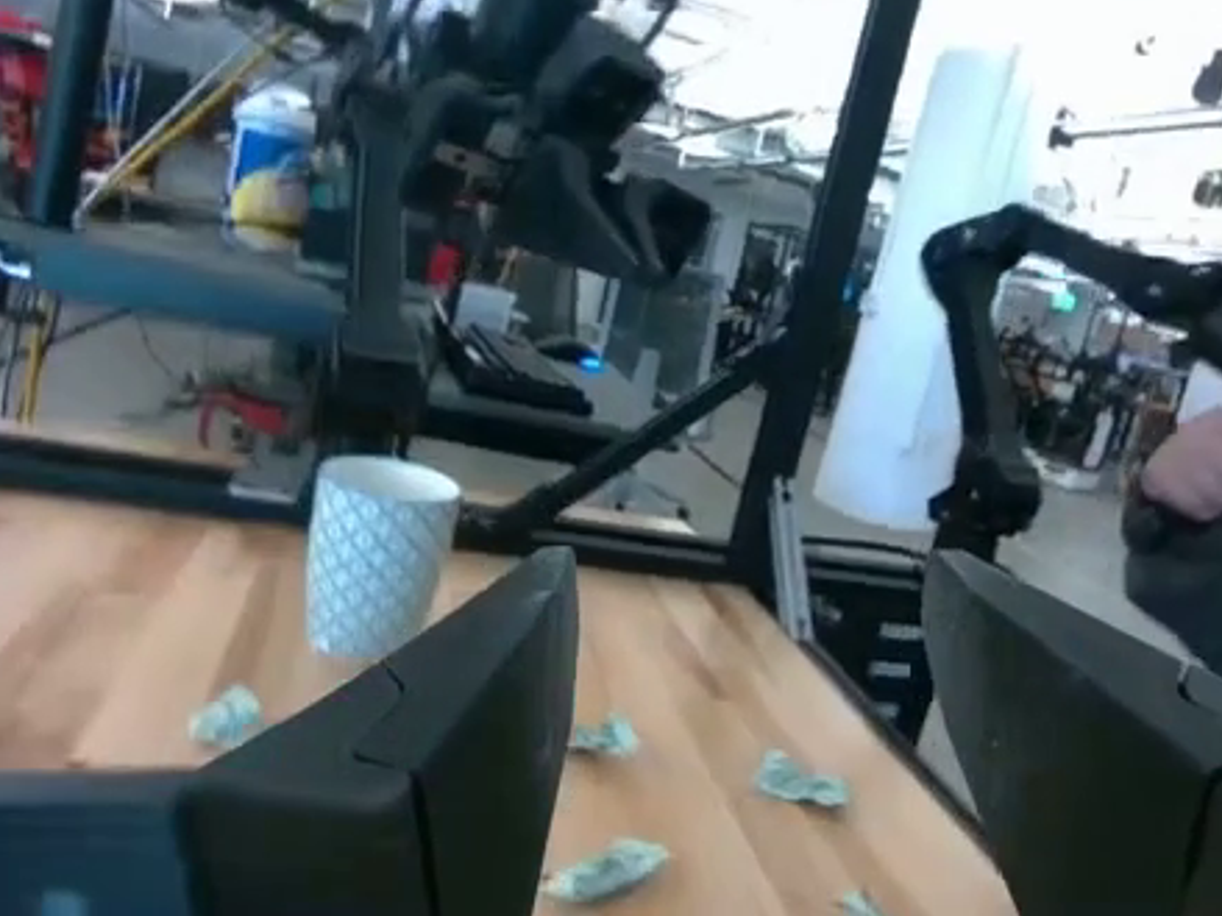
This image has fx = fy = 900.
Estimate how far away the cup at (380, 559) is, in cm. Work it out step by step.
True size ≈ 7.3 cm
Opposite edges: (308, 548), (440, 569)
Apparent size = √((440 − 308)² + (569 − 548)²) = 134 px
Depth = focal length × true size ÷ apparent size = 900 × 7.3 ÷ 134 = 49.0 cm
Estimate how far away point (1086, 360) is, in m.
4.24
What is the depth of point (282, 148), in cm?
126.9
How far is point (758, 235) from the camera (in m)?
4.12
